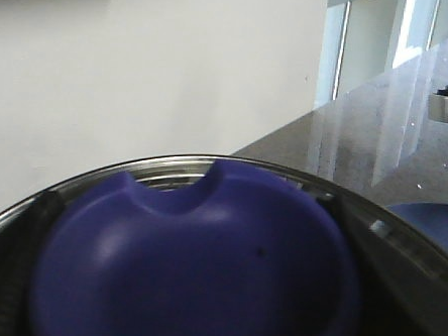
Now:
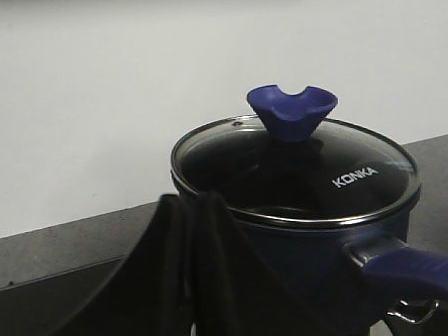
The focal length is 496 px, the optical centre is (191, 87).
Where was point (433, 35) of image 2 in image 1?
[252, 38]
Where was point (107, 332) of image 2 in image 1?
on the gripper
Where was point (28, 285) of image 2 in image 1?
out of view
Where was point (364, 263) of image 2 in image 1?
out of view
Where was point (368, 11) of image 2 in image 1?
[187, 20]
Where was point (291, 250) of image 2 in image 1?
out of view
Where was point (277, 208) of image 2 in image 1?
out of view
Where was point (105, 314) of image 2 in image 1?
on the gripper
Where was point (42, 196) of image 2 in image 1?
out of view
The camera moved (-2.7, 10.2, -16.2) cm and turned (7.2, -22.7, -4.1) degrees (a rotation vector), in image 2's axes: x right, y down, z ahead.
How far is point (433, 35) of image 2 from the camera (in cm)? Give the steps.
Same point in image 1: (252, 38)
Lens distortion: small
With the camera's turn undone = (252, 38) rotated by (-7.2, 22.7, 4.1) degrees = (475, 112)
Shift in y = 112 - 35 = 77 px
Pixels from centre = 112 - 87 = 25 px
Depth = (focal length * move down - pixels from centre * move ahead) / shift = (496 * 10.2 - 25 * (-16.2)) / 77 = (5059.2 - (-405)) / 77 = 5464.2 / 77 = 71.0 cm
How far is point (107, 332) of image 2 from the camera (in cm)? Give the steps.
Same point in image 1: it moves with the camera, so can't triangulate
Estimated depth ~ 6.3 cm
